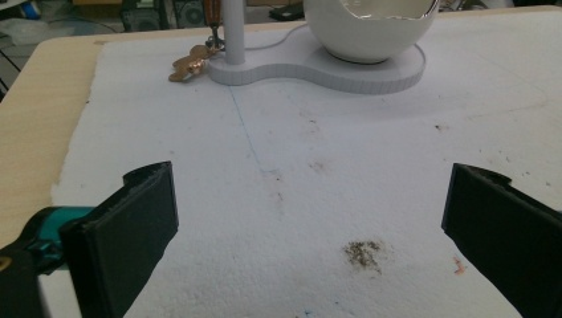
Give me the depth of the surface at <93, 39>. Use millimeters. 401 millimeters
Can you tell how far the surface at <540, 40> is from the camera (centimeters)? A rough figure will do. 42 centimeters
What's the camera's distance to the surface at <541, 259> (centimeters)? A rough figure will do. 6 centimeters
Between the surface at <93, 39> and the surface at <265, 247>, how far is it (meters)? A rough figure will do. 0.41 meters
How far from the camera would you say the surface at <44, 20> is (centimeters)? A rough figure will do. 197 centimeters
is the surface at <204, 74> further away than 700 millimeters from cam Nope
